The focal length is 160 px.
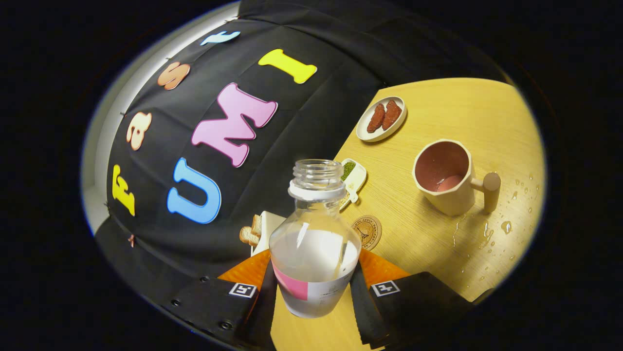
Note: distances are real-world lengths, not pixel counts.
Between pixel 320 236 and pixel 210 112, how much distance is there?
744mm

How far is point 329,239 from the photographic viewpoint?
0.277 feet

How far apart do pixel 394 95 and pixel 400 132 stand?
28.3cm

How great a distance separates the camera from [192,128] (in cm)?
51.5

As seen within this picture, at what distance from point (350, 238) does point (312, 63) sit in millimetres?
882

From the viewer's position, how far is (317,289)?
0.08 m

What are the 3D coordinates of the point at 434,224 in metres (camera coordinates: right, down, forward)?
(0.199, 0.080, 0.200)

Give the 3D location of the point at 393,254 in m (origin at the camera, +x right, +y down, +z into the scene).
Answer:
(0.143, 0.151, 0.236)

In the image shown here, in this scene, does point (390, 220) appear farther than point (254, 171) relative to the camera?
No

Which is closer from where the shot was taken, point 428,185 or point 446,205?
point 446,205

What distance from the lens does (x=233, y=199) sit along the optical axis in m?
0.64

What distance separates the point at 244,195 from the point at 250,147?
234 mm

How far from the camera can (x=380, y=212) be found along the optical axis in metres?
0.32

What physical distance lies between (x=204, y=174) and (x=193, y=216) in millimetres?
246

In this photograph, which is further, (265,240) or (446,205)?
(265,240)

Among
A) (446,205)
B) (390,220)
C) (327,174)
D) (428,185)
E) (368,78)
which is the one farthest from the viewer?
(368,78)

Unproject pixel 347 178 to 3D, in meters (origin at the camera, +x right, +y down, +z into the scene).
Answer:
(0.098, -0.011, 0.469)

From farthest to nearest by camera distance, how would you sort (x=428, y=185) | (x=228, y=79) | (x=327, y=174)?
(x=228, y=79), (x=428, y=185), (x=327, y=174)

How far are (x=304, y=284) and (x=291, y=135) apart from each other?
65.3 cm

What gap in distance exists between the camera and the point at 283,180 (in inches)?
26.84

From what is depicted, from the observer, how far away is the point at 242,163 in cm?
61.7

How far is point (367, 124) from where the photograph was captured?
0.53 metres

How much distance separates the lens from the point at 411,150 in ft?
1.08
